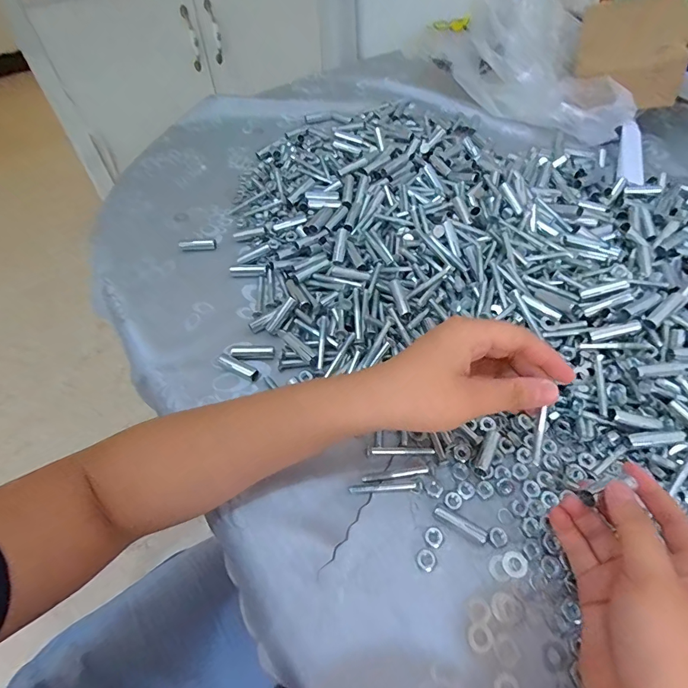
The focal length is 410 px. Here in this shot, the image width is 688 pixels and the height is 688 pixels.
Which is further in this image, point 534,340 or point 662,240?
point 662,240

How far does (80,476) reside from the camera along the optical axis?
276 mm

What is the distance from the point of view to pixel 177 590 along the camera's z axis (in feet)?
1.411

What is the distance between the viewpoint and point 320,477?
0.320m

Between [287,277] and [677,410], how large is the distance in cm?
36.2

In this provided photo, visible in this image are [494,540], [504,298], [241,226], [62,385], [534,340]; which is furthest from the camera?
[62,385]

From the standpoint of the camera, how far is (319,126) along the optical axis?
621 mm

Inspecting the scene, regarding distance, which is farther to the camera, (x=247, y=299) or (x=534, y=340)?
(x=247, y=299)

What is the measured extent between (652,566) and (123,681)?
432 millimetres

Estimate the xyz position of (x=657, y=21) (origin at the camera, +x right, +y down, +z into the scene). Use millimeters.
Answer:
(424, -436, 552)

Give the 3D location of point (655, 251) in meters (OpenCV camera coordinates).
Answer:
(0.321, -0.096, 0.422)

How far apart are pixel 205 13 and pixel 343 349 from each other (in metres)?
1.122

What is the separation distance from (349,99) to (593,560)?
677 millimetres

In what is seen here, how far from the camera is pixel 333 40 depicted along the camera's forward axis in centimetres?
123.4

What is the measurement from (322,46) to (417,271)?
1.188m

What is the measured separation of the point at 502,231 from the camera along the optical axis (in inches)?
15.73

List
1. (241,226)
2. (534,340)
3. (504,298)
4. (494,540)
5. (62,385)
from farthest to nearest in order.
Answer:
(62,385)
(241,226)
(504,298)
(494,540)
(534,340)

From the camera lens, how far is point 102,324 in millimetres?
1408

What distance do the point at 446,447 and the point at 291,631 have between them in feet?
0.555

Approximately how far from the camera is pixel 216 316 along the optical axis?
0.409 m

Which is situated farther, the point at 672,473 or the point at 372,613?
the point at 672,473

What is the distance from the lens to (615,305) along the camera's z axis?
0.358 metres

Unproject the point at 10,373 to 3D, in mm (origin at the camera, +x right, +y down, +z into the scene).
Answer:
(-1069, 94, 1311)
